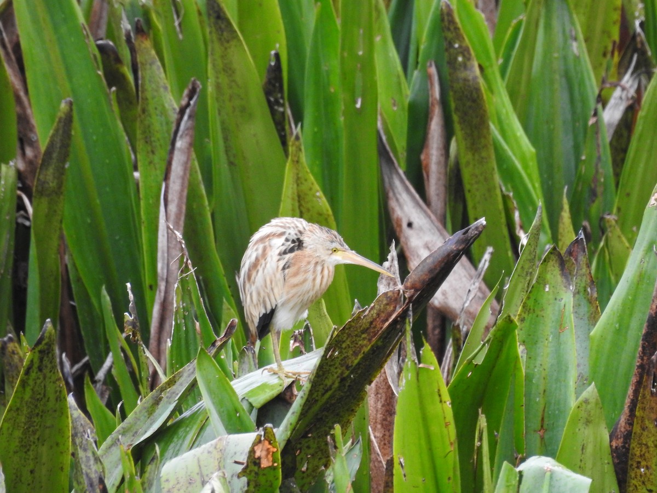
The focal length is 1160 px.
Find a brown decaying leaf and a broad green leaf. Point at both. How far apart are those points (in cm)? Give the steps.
Brown decaying leaf: at (173, 221), depth ≈ 109.5 cm
Broad green leaf: at (153, 184), depth ≈ 114.2 cm
Gap in the image plane ≈ 4.5 cm
Depth gap = 114.2 − 109.5 = 4.7 cm
Total distance = √(gap in the image plane² + depth gap²) = √(4.5² + 4.7²) = 6.5 cm
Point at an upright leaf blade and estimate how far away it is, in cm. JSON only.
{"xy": [49, 221], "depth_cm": 115.6}
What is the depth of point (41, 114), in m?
1.221
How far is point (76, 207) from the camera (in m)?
1.226
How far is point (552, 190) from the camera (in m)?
1.320
